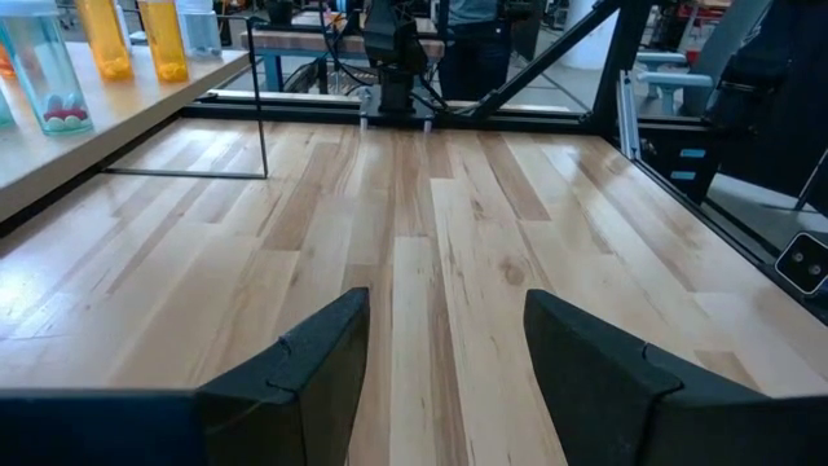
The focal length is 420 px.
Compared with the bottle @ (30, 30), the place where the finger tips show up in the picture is lower.
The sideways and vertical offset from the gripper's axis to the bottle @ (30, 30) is 189 millimetres left and 79 millimetres up.
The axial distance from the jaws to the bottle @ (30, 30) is 116 millimetres.
